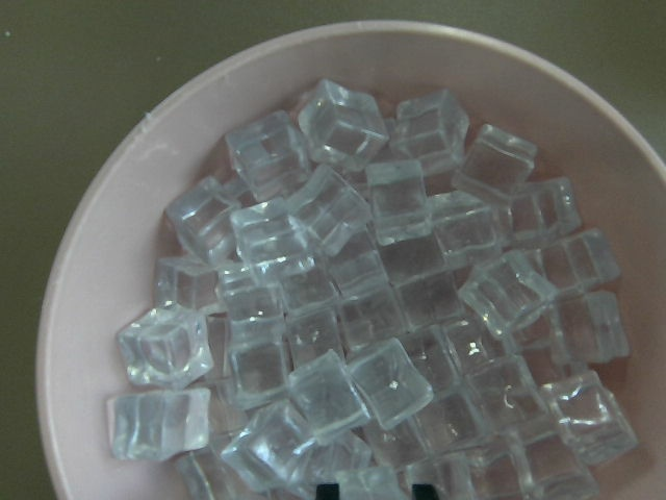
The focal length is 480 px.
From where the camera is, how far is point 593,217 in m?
0.173

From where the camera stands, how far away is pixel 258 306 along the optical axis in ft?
0.579

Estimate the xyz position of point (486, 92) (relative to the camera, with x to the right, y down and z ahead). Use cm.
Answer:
(5.1, -5.3, 16.2)

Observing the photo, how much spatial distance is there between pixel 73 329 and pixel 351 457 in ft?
0.338

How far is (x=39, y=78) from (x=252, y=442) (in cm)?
20.2

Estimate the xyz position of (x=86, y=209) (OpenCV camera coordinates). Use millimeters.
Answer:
(-69, -11, 134)

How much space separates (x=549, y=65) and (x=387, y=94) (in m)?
0.054

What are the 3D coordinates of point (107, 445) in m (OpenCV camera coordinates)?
(-0.070, 0.061, 0.148)

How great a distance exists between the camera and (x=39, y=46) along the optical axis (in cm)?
23.7

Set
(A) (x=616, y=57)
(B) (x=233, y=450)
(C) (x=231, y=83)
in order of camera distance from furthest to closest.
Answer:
1. (A) (x=616, y=57)
2. (B) (x=233, y=450)
3. (C) (x=231, y=83)

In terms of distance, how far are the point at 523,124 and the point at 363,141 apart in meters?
0.056

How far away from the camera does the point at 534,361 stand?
0.582 feet

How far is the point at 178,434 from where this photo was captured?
15.4 cm

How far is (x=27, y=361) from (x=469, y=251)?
21.0 centimetres

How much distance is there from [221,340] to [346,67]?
104mm

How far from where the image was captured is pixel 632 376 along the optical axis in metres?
0.170

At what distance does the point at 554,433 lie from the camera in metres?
0.171

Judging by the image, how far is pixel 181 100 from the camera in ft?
0.452

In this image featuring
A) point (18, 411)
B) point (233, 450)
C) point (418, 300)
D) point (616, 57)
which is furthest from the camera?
point (616, 57)

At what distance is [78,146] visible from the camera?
9.24 inches

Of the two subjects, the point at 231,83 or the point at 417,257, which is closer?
the point at 231,83

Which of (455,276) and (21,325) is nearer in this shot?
(455,276)
